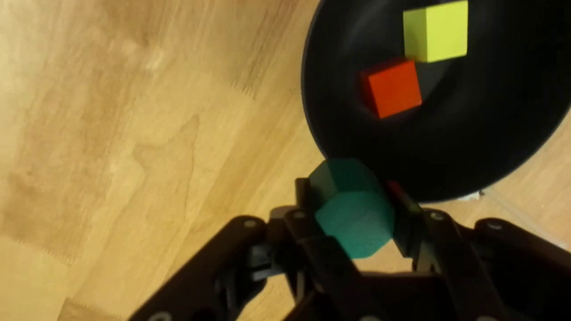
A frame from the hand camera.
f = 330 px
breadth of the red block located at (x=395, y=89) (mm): 39
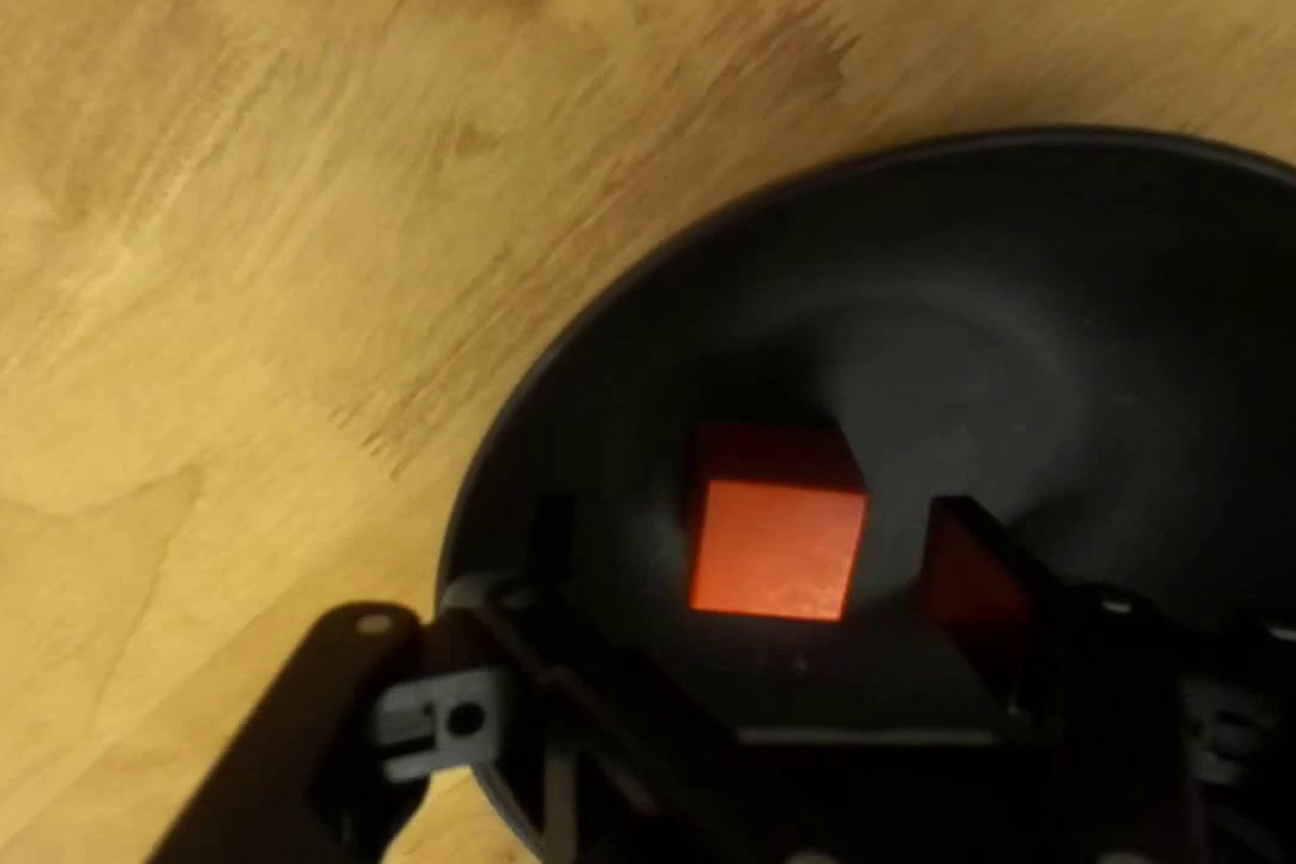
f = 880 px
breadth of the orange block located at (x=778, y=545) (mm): 33
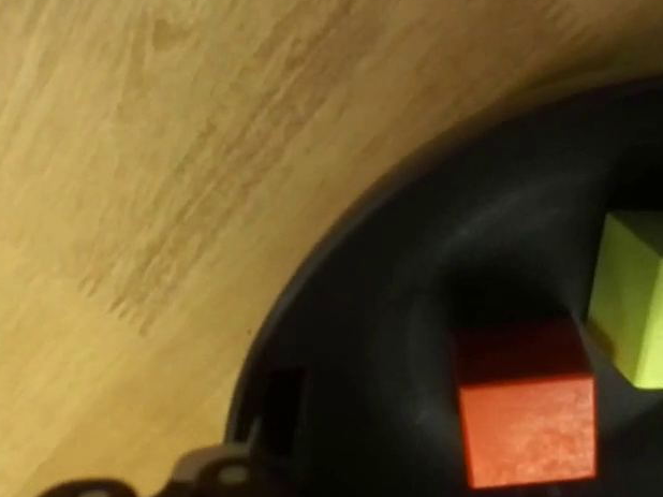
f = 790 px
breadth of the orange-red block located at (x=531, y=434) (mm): 32
